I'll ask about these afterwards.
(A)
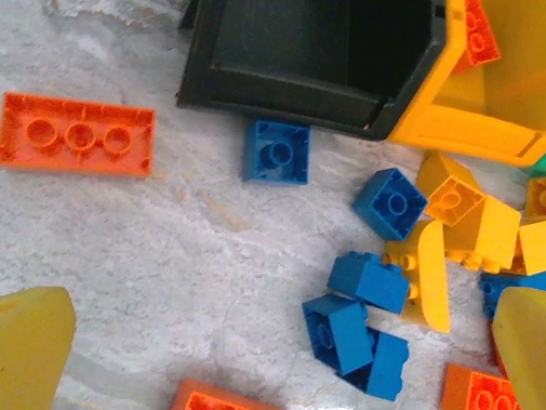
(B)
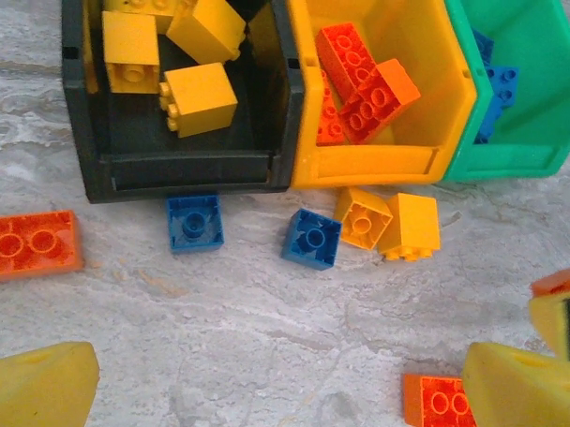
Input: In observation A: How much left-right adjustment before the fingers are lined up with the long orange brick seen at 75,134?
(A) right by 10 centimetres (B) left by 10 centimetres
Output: B
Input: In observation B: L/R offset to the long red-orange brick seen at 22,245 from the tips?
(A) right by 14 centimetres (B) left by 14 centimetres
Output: B
